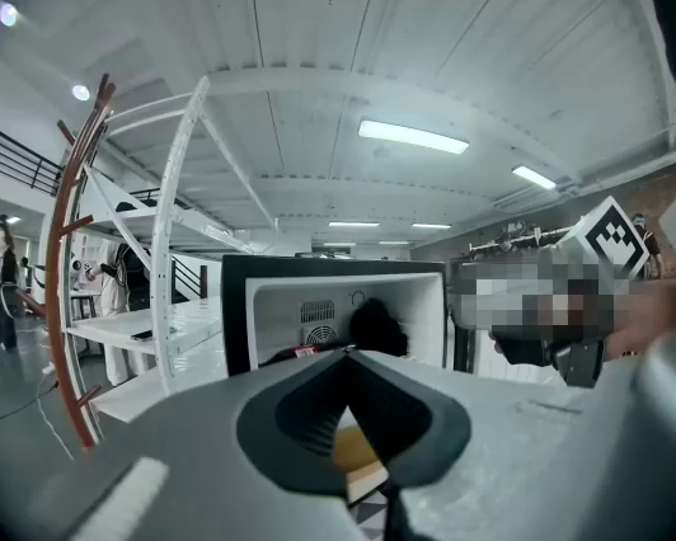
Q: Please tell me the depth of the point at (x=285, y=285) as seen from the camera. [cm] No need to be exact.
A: 20 cm.
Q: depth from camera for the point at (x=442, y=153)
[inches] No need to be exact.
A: 87 in.
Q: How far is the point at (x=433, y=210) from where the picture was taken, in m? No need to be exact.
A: 4.29 m.
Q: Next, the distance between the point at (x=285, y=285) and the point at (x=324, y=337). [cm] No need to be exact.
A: 27 cm.
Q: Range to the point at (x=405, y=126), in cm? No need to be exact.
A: 139 cm.
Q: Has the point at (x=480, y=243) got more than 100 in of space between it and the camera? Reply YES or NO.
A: YES.
